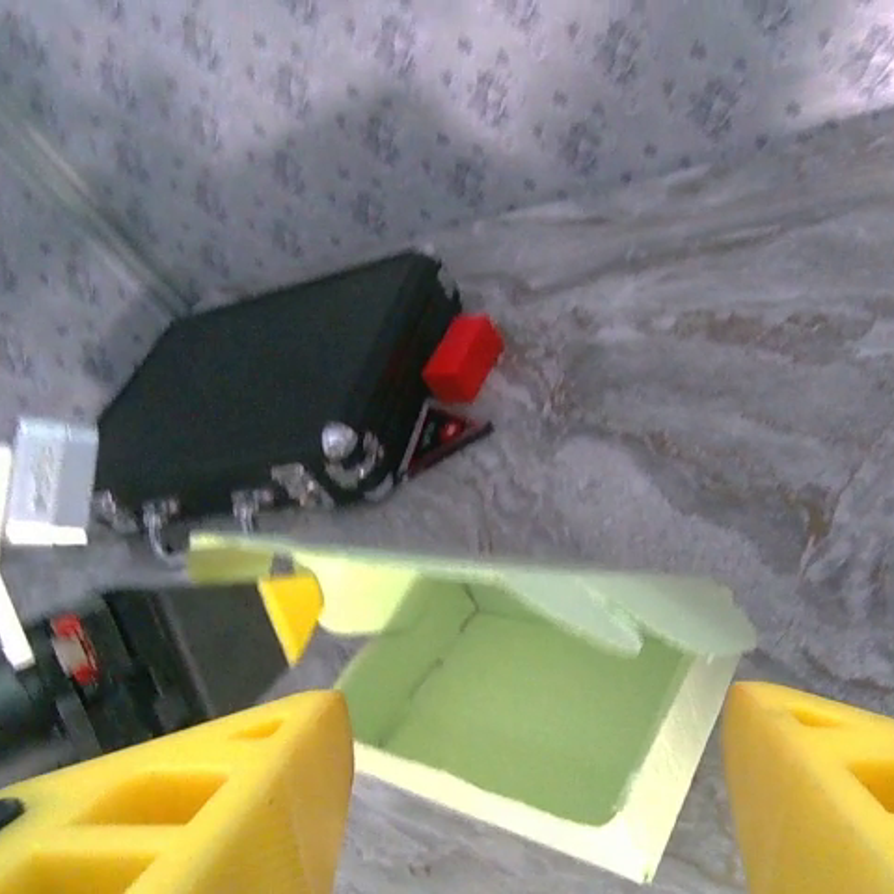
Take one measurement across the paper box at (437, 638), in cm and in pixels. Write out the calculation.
Physical size ≈ 20.3 cm
Endpoints: (195, 543), (704, 743)
Size in pixels = √((704 − 195)² + (743 − 543)²) = 547 px
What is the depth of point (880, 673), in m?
0.285
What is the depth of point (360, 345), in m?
0.494
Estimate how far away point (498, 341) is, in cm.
53.6
